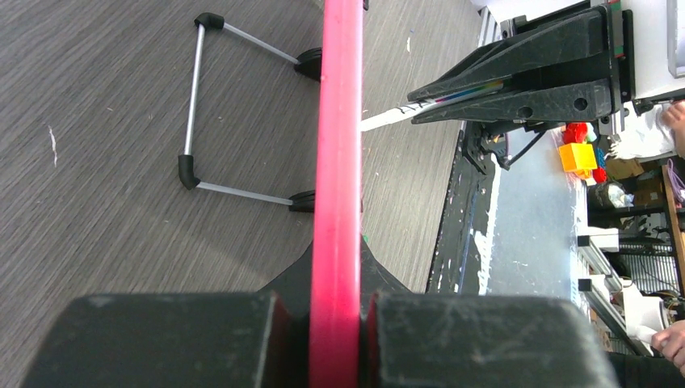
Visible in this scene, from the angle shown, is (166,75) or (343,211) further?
(166,75)

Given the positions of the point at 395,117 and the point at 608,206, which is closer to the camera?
the point at 395,117

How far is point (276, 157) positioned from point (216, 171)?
6.0 centimetres

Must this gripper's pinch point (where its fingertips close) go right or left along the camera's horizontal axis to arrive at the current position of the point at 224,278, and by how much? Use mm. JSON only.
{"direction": "left", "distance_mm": 88}

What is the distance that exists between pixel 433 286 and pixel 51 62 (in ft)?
1.384

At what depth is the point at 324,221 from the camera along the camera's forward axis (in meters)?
0.064

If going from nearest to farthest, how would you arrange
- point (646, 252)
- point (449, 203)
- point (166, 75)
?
point (166, 75), point (449, 203), point (646, 252)

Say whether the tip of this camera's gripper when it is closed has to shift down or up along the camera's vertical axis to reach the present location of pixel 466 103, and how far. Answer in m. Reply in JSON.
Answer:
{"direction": "up", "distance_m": 0.084}

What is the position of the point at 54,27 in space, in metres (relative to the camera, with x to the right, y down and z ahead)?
(-0.189, -0.111, 0.227)

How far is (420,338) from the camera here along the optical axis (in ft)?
0.103

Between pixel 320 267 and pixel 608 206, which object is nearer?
pixel 320 267

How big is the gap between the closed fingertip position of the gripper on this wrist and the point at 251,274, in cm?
15.8

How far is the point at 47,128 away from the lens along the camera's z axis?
0.703ft

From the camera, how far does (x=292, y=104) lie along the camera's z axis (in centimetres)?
34.6

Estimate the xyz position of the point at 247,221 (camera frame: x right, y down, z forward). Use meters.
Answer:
(-0.078, 0.021, 0.290)

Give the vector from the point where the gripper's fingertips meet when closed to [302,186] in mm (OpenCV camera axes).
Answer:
(-35, -27, 186)

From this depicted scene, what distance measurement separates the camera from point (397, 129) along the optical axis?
1.487 ft

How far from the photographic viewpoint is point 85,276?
0.697 ft

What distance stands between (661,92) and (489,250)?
15.27 inches

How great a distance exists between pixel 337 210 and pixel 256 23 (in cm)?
33.1

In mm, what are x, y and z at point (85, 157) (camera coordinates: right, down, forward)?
(-167, -25, 224)

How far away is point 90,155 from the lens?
0.226 meters

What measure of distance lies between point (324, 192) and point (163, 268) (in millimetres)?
220

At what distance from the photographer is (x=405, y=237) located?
0.421 meters

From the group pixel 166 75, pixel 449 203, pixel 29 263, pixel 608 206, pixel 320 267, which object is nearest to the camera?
pixel 320 267

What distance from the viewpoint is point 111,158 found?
0.234m

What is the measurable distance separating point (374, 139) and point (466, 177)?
20.3 cm
